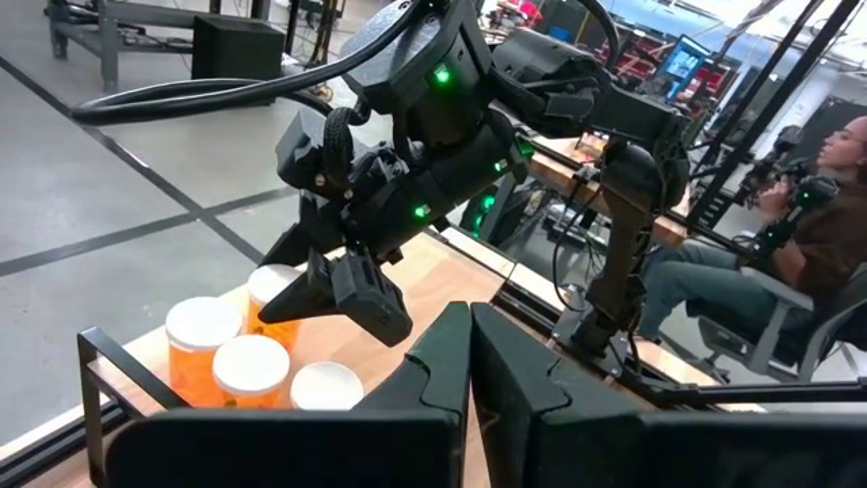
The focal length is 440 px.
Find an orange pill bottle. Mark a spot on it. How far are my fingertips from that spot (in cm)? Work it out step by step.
Where the fingertips would meet: pixel (476, 324), depth: about 11.0 cm
Orange pill bottle: pixel (203, 320), depth: about 29.3 cm
Ahead = object depth - fingertip depth = 29.3 - 11.0 = 18.3 cm
Right of the fingertips: about -16.6 cm
Down from the fingertips: about 3.0 cm
Distance = sqrt(ahead^2 + right^2 + down^2) = sqrt(18.3^2 + (-16.6)^2 + 3.0^2) = 24.9 cm
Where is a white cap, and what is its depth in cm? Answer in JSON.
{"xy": [251, 359], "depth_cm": 27.8}
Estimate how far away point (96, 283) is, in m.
1.615
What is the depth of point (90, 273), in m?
1.647
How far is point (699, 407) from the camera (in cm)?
68.7
